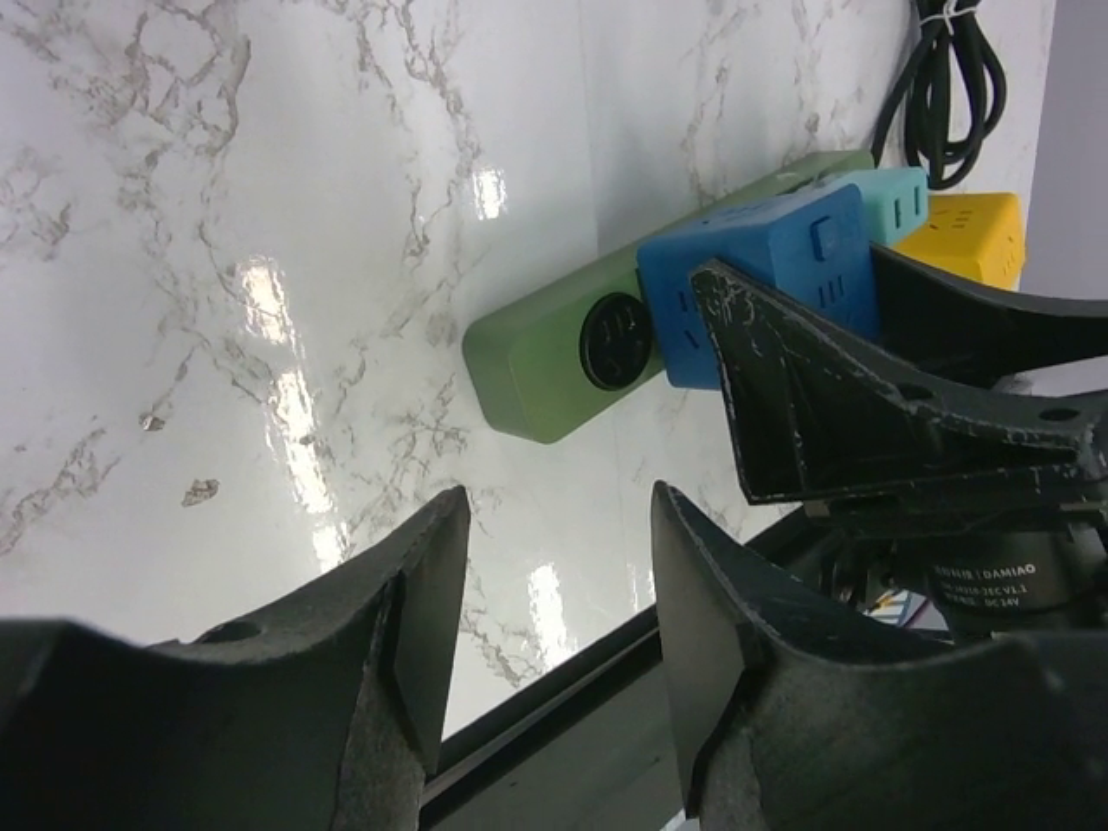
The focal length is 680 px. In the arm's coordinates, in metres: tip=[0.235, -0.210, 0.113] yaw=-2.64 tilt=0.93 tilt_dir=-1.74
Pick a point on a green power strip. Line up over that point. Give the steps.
Green power strip: at (551, 359)
Going straight down, the gripper lands at: (361, 425)
Gap right in the picture ≈ 0.059 m
Gap up in the picture ≈ 0.020 m
Picture right, in the arm's axes = (cos(yaw), sin(yaw)) = (cos(-2.64), sin(-2.64)) = (-0.877, -0.481)
Picture up, in the arm's axes = (-sin(yaw), cos(yaw)) = (0.481, -0.877)
Move = gap right × picture right + gap up × picture up = 0.059 × (-0.877, -0.481) + 0.020 × (0.481, -0.877) = (-0.042, -0.046) m
New position = tip + move = (0.235, -0.210) + (-0.042, -0.046) = (0.193, -0.256) m
Length of the move = √((-0.042)² + (-0.046)²) = 0.062 m
Lined up already (within 0.02 m)? 0.062 ≥ 0.02, so no
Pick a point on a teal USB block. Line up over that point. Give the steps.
Teal USB block: at (894, 191)
Going straight down, the gripper lands at: (361, 425)
Gap right in the picture ≈ 0.201 m
Gap up in the picture ≈ 0.082 m
Picture right, in the arm's axes = (cos(yaw), sin(yaw)) = (cos(-2.64), sin(-2.64)) = (-0.877, -0.481)
Picture up, in the arm's axes = (-sin(yaw), cos(yaw)) = (0.481, -0.877)
Move = gap right × picture right + gap up × picture up = 0.201 × (-0.877, -0.481) + 0.082 × (0.481, -0.877) = (-0.137, -0.169) m
New position = tip + move = (0.235, -0.210) + (-0.137, -0.169) = (0.098, -0.379) m
Length of the move = √((-0.137)² + (-0.169)²) = 0.218 m
Lined up already (within 0.02 m)? 0.218 ≥ 0.02, so no
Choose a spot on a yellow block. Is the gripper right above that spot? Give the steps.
Yellow block: at (972, 234)
Going straight down, the gripper lands at: (361, 425)
Gap right in the picture ≈ 0.368 m
Gap up in the picture ≈ 0.073 m
Picture right, in the arm's axes = (cos(yaw), sin(yaw)) = (cos(-2.64), sin(-2.64)) = (-0.877, -0.481)
Picture up, in the arm's axes = (-sin(yaw), cos(yaw)) = (0.481, -0.877)
Move = gap right × picture right + gap up × picture up = 0.368 × (-0.877, -0.481) + 0.073 × (0.481, -0.877) = (-0.288, -0.241) m
New position = tip + move = (0.235, -0.210) + (-0.288, -0.241) = (-0.053, -0.451) m
Length of the move = √((-0.288)² + (-0.241)²) = 0.376 m
Lined up (within 0.02 m)? 0.376 ≥ 0.02, so no
